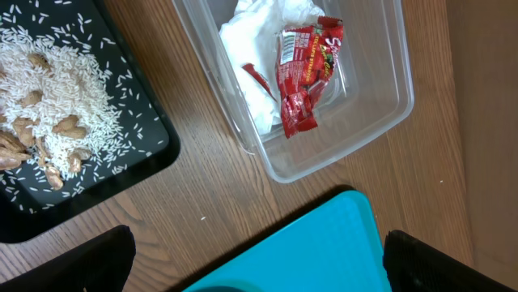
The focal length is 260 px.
> Where is the small red snack wrapper at pixel (310, 45) left-right relative to the gripper fingers, and how far in inches? Reply in plain English.
2.0 in to the right, roughly.
> Does the black tray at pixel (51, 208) appear on the left or right relative to the tool tip? Reply in plain English.
The answer is left.
> What distance along the pointing axis separates the jaws from the black tray in inches? Reply in plain English.
About 5.8 in along the axis.
